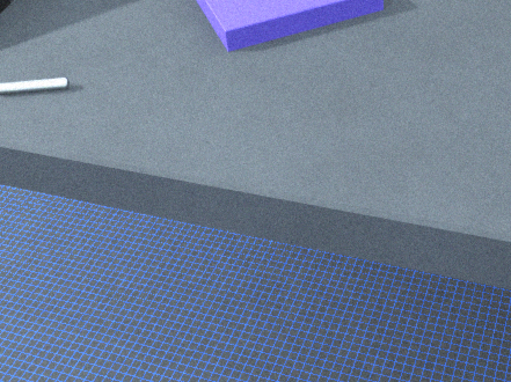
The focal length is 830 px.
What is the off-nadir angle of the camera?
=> 49°
